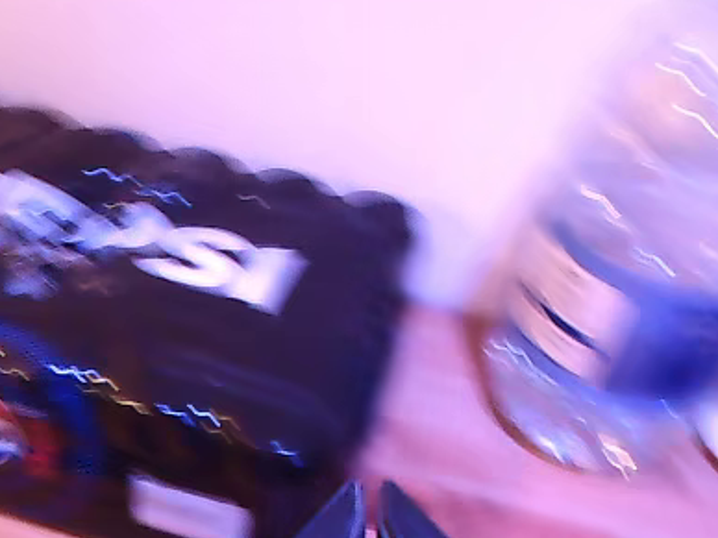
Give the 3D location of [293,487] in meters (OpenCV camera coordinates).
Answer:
(-0.034, 0.112, 0.424)

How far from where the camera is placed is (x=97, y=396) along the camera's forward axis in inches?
16.69

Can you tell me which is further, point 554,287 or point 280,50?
point 280,50

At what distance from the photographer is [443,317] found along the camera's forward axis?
69.0 centimetres

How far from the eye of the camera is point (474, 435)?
58.7cm

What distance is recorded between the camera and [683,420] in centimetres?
55.2

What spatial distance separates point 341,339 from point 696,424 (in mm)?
274

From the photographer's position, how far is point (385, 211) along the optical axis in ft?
1.931

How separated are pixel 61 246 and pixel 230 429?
0.177 meters

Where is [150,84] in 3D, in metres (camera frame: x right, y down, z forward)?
(-0.155, -0.137, 0.636)

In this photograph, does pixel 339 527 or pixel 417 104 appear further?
pixel 417 104

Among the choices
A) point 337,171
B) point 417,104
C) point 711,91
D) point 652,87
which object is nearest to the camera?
point 711,91

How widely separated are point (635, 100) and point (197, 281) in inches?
10.75

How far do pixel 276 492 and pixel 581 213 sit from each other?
23.3 cm

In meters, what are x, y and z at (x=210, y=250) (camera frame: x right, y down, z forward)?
(-0.093, -0.011, 0.525)

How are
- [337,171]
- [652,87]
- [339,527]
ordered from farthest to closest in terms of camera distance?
[337,171] → [652,87] → [339,527]

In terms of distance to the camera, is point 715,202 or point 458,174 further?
point 458,174

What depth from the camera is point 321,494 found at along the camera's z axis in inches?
17.33

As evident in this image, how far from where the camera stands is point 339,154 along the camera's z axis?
63.2 centimetres

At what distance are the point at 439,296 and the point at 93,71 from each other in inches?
12.49

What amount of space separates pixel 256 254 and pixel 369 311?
0.083 meters

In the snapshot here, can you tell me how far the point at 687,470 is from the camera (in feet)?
1.920

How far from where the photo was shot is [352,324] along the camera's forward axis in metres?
0.488
